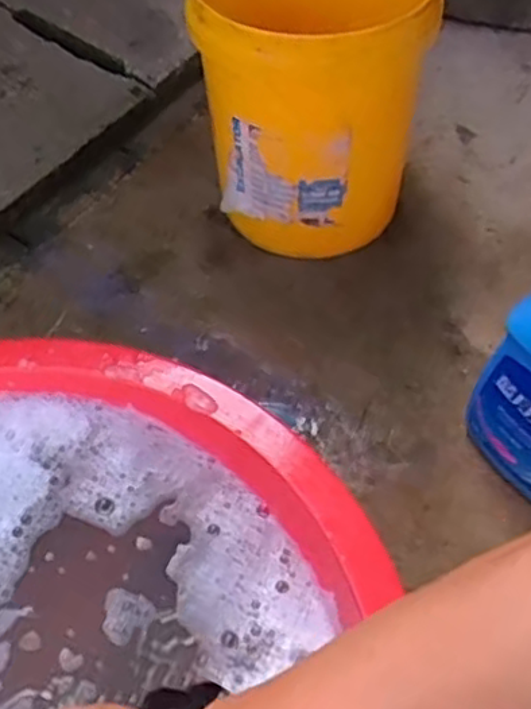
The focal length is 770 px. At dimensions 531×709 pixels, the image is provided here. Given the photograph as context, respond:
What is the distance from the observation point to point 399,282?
3.614ft

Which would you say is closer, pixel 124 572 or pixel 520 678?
pixel 520 678

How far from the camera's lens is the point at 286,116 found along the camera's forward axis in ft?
2.93

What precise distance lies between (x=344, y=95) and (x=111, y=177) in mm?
499

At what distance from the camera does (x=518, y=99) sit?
4.410 feet

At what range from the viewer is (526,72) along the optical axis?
141.2 centimetres

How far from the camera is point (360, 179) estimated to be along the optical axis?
3.399 feet

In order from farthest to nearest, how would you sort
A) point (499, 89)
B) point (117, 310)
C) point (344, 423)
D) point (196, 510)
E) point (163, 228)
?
point (499, 89), point (163, 228), point (117, 310), point (344, 423), point (196, 510)

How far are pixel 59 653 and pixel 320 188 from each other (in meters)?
0.62

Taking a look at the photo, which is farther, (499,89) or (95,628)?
(499,89)

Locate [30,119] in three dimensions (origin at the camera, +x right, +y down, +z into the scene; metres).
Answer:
(-0.385, -0.385, 1.231)

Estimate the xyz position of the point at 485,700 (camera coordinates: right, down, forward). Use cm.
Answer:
(8.8, 13.7, 32.7)

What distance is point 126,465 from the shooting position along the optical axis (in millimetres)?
782

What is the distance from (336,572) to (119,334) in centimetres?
49.5

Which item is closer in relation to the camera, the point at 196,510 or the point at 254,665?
the point at 254,665

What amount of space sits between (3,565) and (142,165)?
74.2 cm

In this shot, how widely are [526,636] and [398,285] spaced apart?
815 millimetres

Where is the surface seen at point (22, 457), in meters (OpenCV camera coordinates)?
(-0.238, 0.098, 0.770)

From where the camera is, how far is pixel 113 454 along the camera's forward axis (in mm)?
786

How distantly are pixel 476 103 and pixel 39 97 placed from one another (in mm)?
758

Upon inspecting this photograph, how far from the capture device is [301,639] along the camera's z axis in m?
0.70

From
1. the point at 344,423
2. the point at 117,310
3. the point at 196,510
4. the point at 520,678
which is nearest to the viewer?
the point at 520,678

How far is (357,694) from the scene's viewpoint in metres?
0.33
